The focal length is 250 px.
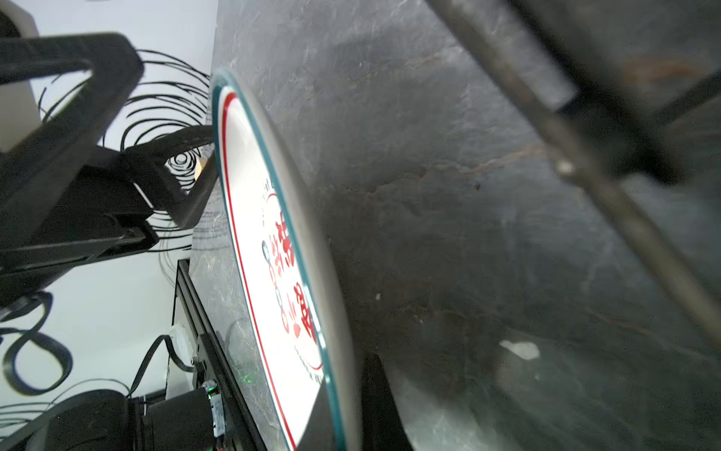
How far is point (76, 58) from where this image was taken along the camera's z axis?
0.299ft

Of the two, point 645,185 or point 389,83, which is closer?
point 645,185

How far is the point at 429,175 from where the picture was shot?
0.115 m

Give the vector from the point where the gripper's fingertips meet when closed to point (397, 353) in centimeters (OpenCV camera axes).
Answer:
(2.3, 0.8, 2.9)

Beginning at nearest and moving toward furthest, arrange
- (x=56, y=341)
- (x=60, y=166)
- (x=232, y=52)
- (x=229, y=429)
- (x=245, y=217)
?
(x=60, y=166), (x=245, y=217), (x=229, y=429), (x=232, y=52), (x=56, y=341)

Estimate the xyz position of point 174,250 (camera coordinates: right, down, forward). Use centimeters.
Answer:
(-34.5, 4.8, 49.2)

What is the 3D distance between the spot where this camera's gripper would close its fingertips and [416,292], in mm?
44

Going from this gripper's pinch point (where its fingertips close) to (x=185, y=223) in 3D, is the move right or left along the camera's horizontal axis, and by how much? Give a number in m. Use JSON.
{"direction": "left", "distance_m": 0.127}

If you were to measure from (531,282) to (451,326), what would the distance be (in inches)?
1.36

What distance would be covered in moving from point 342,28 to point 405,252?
0.141 metres

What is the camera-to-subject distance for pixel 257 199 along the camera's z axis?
0.163m

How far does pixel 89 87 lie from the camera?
3.60 inches

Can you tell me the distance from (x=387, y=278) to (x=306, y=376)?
0.236ft

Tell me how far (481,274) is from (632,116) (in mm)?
60

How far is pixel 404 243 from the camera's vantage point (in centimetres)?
12.3

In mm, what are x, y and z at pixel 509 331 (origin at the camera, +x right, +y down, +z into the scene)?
(56, 35, 89)

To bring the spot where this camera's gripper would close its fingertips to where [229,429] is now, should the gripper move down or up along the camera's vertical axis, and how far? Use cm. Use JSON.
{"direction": "down", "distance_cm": 14.0}

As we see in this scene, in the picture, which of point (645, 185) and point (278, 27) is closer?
point (645, 185)

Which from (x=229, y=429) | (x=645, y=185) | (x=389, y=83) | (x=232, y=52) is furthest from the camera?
(x=232, y=52)

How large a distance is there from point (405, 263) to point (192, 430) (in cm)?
27.6

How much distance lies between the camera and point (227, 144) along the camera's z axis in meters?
0.162

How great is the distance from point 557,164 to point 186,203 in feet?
0.724

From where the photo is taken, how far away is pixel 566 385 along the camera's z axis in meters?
0.078

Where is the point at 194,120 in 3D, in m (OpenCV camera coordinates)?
(-0.285, -0.175, 0.455)

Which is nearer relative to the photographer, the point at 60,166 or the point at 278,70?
the point at 60,166

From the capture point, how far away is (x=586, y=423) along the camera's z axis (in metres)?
0.074

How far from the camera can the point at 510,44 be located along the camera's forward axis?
0.303 feet
